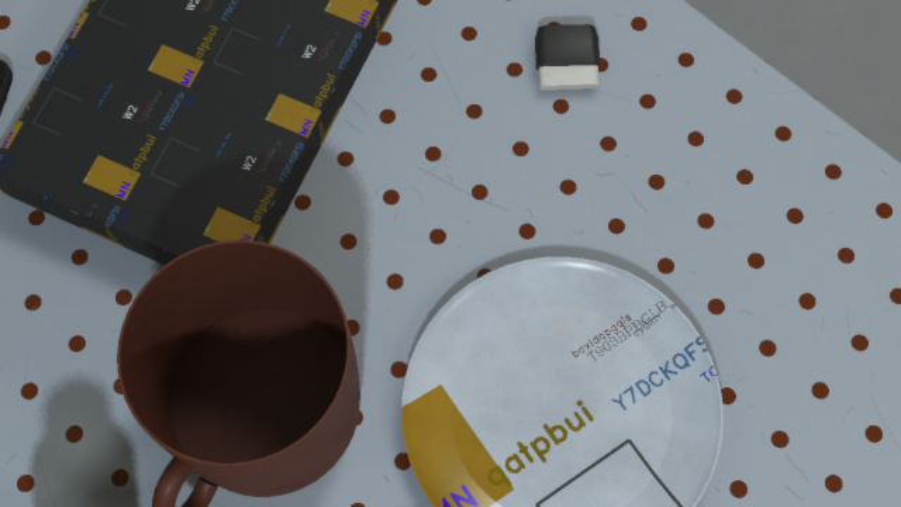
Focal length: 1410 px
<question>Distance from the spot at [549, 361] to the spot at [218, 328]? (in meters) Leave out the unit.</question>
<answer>0.164</answer>
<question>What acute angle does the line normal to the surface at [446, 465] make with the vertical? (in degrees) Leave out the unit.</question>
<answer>16</answer>
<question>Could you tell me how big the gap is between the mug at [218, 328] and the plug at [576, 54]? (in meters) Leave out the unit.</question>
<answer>0.169</answer>
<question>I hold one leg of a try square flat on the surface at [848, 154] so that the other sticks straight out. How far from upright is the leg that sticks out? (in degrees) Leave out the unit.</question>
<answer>0</answer>
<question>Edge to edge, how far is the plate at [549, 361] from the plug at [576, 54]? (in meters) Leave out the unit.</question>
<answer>0.096</answer>
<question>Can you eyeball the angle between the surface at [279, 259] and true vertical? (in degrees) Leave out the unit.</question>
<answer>0</answer>
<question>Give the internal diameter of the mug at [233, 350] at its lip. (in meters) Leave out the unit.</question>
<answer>0.096</answer>
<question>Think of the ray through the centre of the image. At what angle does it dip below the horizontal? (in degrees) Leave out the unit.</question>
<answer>71</answer>
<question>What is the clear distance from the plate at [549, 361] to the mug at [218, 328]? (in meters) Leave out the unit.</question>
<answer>0.020</answer>
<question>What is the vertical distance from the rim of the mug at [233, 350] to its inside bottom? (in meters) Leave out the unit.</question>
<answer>0.093</answer>
